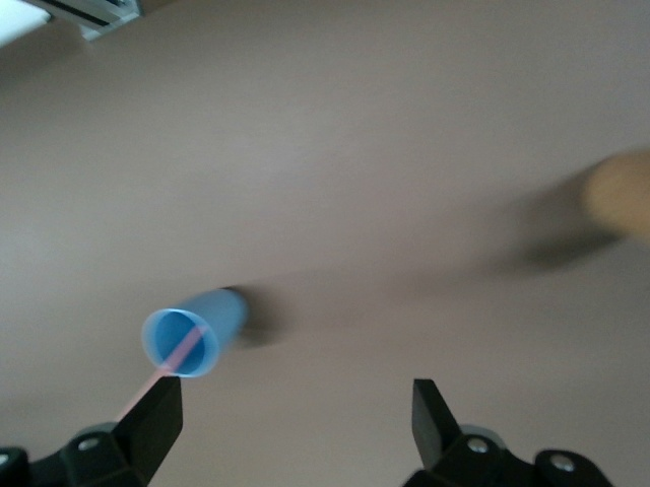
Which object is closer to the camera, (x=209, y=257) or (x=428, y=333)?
(x=428, y=333)

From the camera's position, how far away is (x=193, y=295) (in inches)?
20.74

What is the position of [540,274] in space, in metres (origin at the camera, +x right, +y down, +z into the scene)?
(0.230, 0.032, 0.421)

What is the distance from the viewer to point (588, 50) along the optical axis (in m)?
0.37

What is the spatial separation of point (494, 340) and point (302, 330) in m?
0.23

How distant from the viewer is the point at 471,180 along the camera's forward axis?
417 mm

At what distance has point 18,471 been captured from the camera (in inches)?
3.82

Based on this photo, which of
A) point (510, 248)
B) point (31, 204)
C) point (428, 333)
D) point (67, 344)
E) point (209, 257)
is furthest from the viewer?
point (67, 344)

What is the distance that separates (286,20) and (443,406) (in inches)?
17.02

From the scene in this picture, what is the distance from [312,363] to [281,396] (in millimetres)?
69

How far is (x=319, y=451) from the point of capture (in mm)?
531

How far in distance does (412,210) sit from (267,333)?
24.3 centimetres

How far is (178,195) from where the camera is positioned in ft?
1.64

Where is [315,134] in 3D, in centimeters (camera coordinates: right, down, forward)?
(-1.4, -12.6, 44.6)

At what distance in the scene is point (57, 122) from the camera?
0.52m

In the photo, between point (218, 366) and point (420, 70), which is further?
point (218, 366)

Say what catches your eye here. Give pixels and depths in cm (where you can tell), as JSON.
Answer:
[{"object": "chopstick", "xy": [164, 371]}, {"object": "cup", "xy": [189, 340], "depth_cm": 47.2}]

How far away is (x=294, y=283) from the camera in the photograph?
48.9 cm
